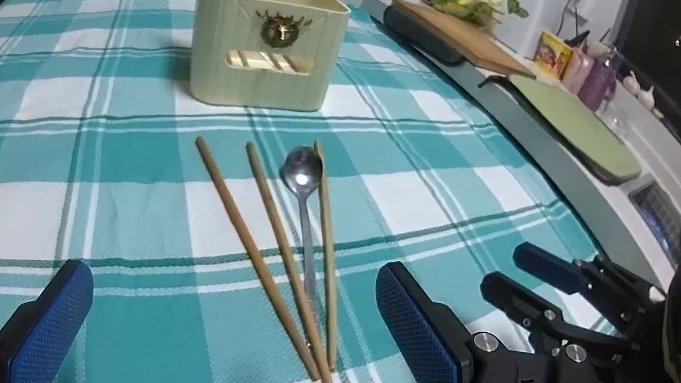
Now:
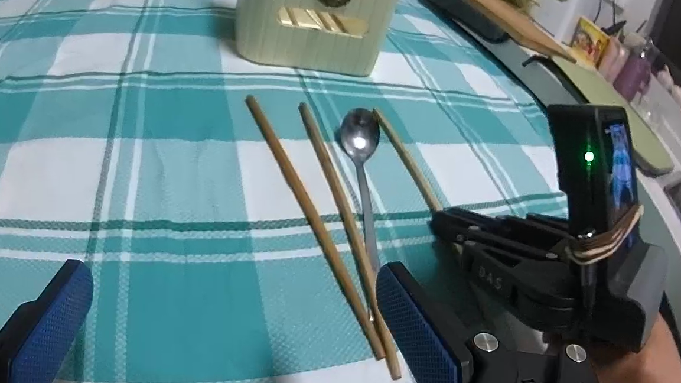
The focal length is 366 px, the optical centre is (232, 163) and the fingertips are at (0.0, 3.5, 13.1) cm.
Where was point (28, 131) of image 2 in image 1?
out of view
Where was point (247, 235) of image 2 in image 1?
[191, 270]
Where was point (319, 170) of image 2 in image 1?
[261, 207]
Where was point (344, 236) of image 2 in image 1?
[282, 269]
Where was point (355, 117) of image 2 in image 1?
[297, 155]
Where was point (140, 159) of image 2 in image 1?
[97, 202]
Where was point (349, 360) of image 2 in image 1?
[285, 382]
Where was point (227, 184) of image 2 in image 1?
[175, 223]
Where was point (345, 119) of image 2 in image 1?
[288, 156]
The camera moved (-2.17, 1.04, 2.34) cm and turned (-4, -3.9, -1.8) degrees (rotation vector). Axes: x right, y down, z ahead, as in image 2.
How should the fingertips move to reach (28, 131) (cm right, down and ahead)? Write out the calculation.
In image 1: out of view, so can't triangulate
Estimated depth ≈ 25.9 cm
Right of the camera ≈ -16.2 cm
Down from the camera ≈ -2.5 cm
Offset = (right, down, depth) - fingertips = (-16.2, -2.5, 25.9) - (0.0, 3.5, 13.1) = (-16.2, -6.0, 12.8) cm
Is that point where the fingertips would close? no
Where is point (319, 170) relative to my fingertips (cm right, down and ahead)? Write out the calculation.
In image 1: (261, 207)
Lens distortion: small
With the camera's turn undone = (261, 207) rotated by (4, 3.9, 1.8) degrees = (285, 183)
Shift in x = 285 - 319 = -34 px
Pixels from centre = 285 - 232 = 53 px
Depth = (focal length · move right - pixels from centre · move ahead) / shift = (366 · (-2.17) - 53 · 2.34) / (-34) = (-794.22 - 124.02) / (-34) = -918.24 / (-34) = 27.0 cm
Right of the camera ≈ 6.6 cm
Down from the camera ≈ 0.5 cm
Offset = (right, down, depth) - fingertips = (6.6, 0.5, 27.0) - (0.0, 3.5, 13.1) = (6.6, -3.0, 13.9) cm
Is that point where the fingertips would close? no
